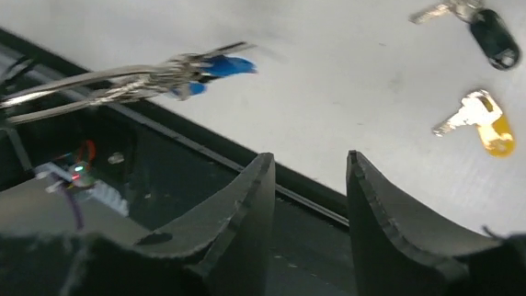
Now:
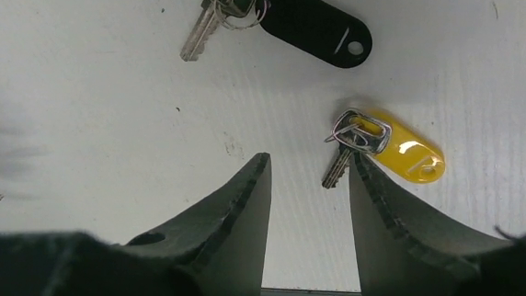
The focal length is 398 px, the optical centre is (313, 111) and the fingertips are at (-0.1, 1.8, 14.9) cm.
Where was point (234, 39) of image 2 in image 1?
[447, 24]
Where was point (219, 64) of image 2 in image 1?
[427, 32]
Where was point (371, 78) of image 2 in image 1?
[503, 80]
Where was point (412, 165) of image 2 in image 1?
[495, 141]
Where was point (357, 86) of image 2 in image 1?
[493, 81]
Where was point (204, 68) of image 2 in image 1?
[417, 30]
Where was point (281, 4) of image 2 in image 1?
[488, 22]
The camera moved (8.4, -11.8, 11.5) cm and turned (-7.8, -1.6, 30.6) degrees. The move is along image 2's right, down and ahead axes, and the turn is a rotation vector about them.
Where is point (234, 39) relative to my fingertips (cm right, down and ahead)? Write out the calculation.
In image 1: (447, 24)
Lens distortion: small
Corrected for the turn = (447, 24) rotated by (7.8, 1.6, -30.6) degrees = (385, -97)
Parallax in x = 385 − 234 = 151 px
Pixels from centre = 385 − 313 = 72 px
Depth = (focal length × move right − pixels from centre × move ahead) / parallax = (398 × 8.4 − 72 × 11.5) / 151 = (3343.2 − 828) / 151 = 2515.2 / 151 = 16.7 cm
Right of the camera = (x − centre x) × depth / focal length = (234 − 313) × 16.7 / 398 = -3.3 cm
Down from the camera = (y − centre y) × depth / focal length = (39 − 111) × 16.7 / 398 = -3.0 cm
Offset = (right, down, depth) − fingertips = (-3.3, -3.0, 16.7) − (-0.1, 1.8, 14.9) = (-3.2, -4.8, 1.8) cm
Between the fingers? no
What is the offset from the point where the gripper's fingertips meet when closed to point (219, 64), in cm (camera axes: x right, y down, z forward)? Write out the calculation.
In image 1: (427, 32)
Lens distortion: small
Corrected for the turn = (427, 32) rotated by (7.8, 1.6, -30.6) degrees = (370, -78)
Parallax in x = 370 − 219 = 151 px
Pixels from centre = 370 − 313 = 57 px
Depth = (focal length × move right − pixels from centre × move ahead) / parallax = (398 × 8.4 − 57 × 11.5) / 151 = (3343.2 − 655.5) / 151 = 2687.7 / 151 = 17.8 cm
Right of the camera = (x − centre x) × depth / focal length = (219 − 313) × 17.8 / 398 = -4.2 cm
Down from the camera = (y − centre y) × depth / focal length = (64 − 111) × 17.8 / 398 = -2.1 cm
Offset = (right, down, depth) − fingertips = (-4.2, -2.1, 17.8) − (-0.1, 1.8, 14.9) = (-4.1, -3.9, 2.9) cm
Between the fingers? no
